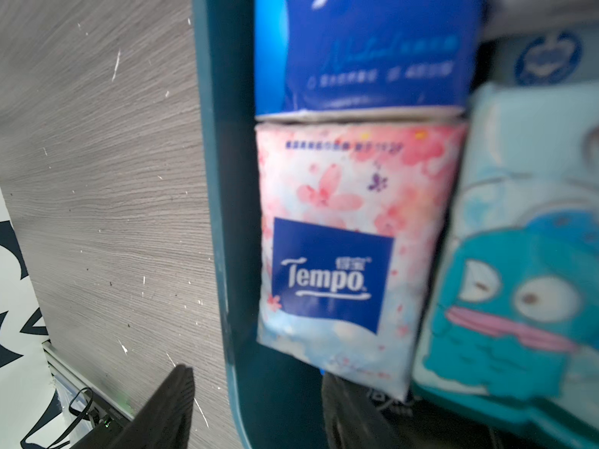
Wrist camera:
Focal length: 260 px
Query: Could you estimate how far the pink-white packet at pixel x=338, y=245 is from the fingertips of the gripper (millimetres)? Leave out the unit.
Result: 57
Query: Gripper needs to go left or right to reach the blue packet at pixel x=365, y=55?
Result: right
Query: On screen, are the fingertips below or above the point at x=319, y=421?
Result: Above.
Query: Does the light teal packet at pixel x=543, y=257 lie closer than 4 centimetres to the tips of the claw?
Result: No.
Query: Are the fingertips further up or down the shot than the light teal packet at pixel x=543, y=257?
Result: Down.
